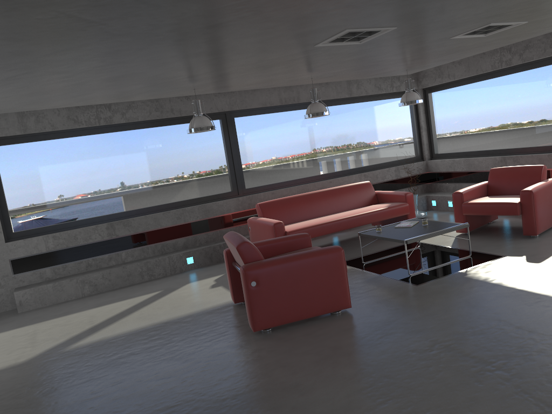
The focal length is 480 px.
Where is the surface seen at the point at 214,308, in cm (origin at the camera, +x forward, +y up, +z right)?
(555, -117, -71)

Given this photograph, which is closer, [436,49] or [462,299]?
[462,299]

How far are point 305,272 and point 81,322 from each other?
9.90ft

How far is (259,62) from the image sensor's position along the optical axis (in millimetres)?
5093

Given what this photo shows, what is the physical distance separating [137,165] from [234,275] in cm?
322

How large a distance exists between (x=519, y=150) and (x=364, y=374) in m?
6.30

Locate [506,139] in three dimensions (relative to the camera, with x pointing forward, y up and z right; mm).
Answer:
(8459, 1188, 4087)

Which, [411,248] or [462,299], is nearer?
[462,299]

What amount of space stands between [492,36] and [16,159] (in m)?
6.64

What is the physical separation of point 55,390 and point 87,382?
25 cm

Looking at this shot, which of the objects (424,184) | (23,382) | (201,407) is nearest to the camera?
(201,407)

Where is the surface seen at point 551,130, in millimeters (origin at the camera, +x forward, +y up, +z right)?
(7700, 1229, 4432)

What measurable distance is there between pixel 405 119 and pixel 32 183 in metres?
7.10

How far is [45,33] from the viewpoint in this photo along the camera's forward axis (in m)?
2.99

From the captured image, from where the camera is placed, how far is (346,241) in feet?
26.3

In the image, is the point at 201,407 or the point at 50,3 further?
the point at 201,407

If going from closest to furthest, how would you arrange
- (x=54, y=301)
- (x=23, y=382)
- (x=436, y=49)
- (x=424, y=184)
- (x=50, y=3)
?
(x=50, y=3) < (x=23, y=382) < (x=436, y=49) < (x=54, y=301) < (x=424, y=184)

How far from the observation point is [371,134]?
31.6ft

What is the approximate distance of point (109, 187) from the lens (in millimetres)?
7535

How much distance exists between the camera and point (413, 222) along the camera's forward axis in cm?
650

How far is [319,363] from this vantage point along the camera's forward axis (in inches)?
148

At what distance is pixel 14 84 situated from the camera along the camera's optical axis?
4.33m

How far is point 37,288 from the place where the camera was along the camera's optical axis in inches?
265
